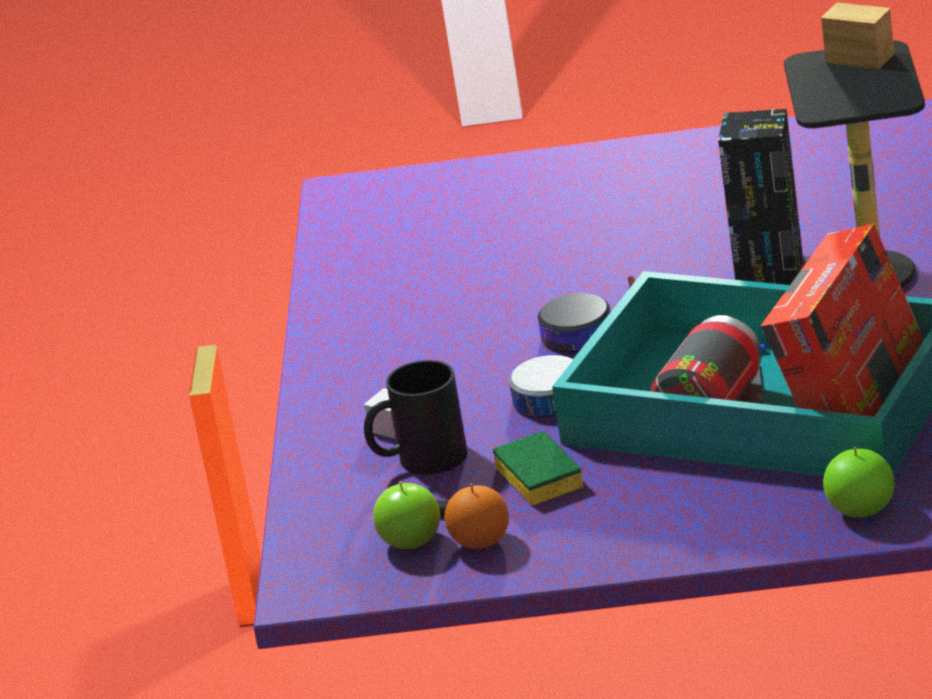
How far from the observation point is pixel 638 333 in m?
3.90

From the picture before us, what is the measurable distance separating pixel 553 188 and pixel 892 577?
3.339ft

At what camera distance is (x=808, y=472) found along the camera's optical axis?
3.63 metres

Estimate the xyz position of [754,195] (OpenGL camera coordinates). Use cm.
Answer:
(33.4, 17.8, -394.2)

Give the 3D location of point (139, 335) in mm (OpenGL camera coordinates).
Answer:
(-574, 25, -5985)

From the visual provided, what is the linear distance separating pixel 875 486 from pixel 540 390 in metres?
0.46

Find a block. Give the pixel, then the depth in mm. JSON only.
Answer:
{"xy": [857, 35], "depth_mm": 3869}

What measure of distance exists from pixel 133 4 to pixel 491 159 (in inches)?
118.91

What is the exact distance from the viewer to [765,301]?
385.2 cm

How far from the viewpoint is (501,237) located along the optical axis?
13.800 feet

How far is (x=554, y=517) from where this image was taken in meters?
3.63

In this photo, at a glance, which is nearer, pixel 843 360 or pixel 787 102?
pixel 843 360

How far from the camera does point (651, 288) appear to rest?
3.91 m

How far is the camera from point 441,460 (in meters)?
3.74

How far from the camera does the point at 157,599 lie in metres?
5.23

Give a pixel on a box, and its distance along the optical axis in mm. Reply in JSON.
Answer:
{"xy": [760, 196], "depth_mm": 3941}

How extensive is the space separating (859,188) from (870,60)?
0.15 meters

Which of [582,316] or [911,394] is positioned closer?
[911,394]

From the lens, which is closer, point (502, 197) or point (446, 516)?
point (446, 516)
